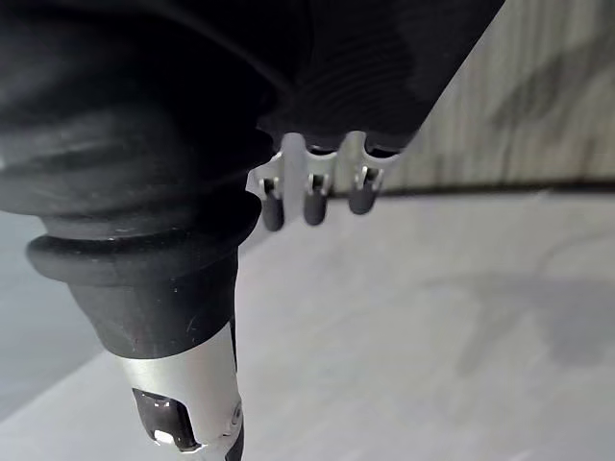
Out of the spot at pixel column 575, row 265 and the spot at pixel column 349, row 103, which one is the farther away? The spot at pixel column 575, row 265 is further.
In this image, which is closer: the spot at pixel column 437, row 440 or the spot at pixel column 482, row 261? The spot at pixel column 437, row 440 is nearer.
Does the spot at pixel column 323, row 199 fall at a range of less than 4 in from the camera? no
